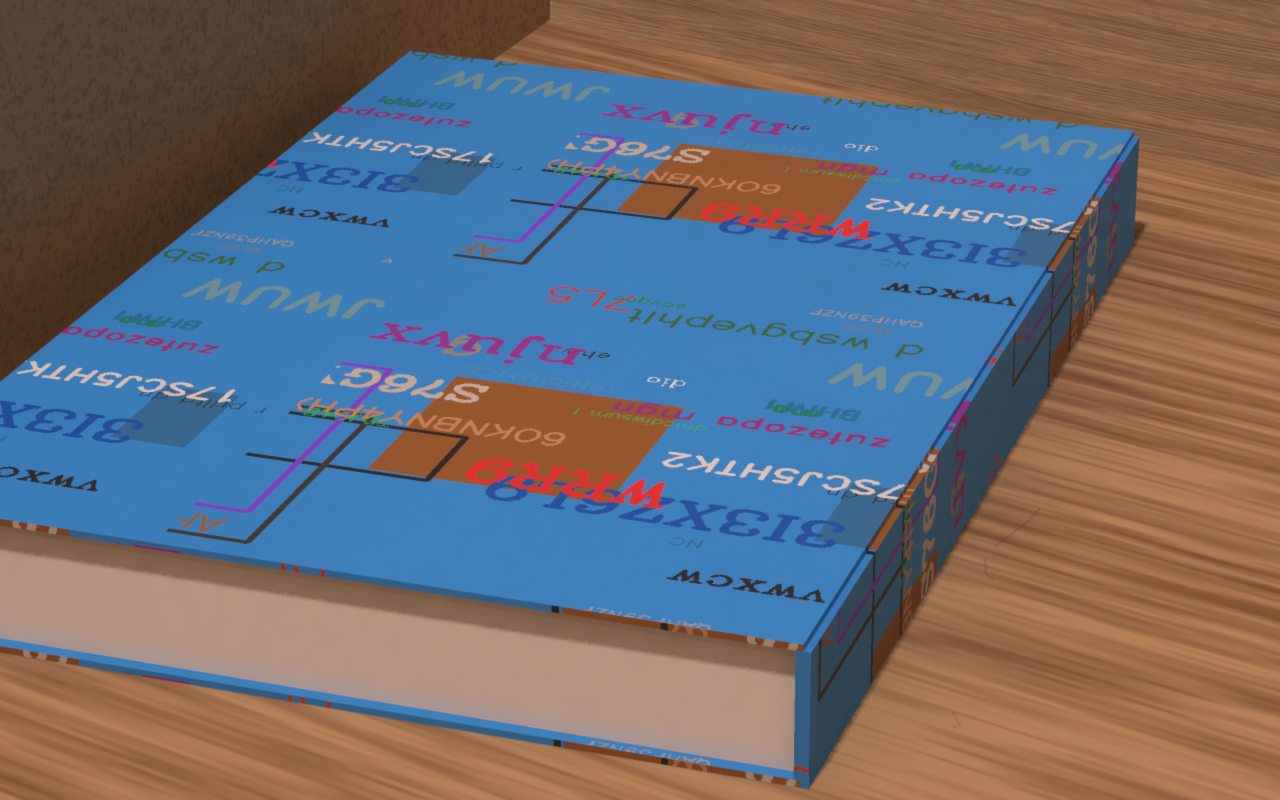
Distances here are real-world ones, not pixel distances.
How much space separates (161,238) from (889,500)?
0.17 meters

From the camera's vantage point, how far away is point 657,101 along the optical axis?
63.2cm

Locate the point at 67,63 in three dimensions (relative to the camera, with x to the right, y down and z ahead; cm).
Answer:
(-8.9, -5.2, 56.7)

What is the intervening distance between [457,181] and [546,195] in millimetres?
16

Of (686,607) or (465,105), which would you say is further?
(465,105)

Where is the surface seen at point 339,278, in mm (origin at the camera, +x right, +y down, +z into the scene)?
(-46, -19, 559)

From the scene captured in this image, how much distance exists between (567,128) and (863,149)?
5.1cm

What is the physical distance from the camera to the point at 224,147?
2.030 feet

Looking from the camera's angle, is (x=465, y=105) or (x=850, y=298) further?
(x=465, y=105)

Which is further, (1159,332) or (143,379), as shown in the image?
(1159,332)

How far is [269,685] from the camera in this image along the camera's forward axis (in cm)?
48.1

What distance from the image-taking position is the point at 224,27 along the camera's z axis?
61.2cm

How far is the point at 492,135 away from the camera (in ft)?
2.02

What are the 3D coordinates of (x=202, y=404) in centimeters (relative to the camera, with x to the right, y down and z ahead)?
(-6.2, 0.1, 51.7)

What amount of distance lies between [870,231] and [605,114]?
0.07 m

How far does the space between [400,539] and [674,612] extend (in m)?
0.04

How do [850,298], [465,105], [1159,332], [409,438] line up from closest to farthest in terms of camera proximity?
[409,438]
[850,298]
[1159,332]
[465,105]

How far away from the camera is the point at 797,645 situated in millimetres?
451

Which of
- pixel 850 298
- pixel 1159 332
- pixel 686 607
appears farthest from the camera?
pixel 1159 332

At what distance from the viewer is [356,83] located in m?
0.66

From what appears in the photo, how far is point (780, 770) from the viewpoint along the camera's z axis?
1.511 ft

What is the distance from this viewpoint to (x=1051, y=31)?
2671 mm

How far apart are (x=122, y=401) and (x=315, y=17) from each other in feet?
0.47
